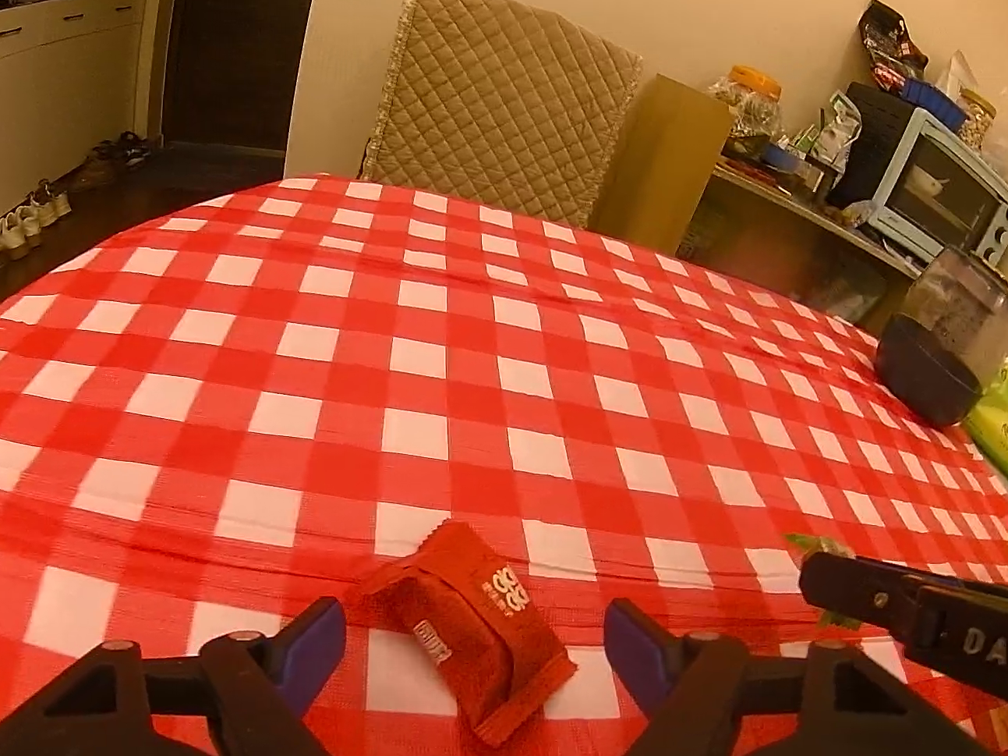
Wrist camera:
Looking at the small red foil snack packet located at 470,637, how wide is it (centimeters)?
3.8 centimeters
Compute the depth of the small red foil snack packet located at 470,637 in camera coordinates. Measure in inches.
6.3 inches
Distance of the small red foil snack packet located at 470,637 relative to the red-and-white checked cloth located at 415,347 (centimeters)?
16.8 centimeters
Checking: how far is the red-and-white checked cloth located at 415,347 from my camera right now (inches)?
11.3 inches
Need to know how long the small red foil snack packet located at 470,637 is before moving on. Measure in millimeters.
62 millimeters
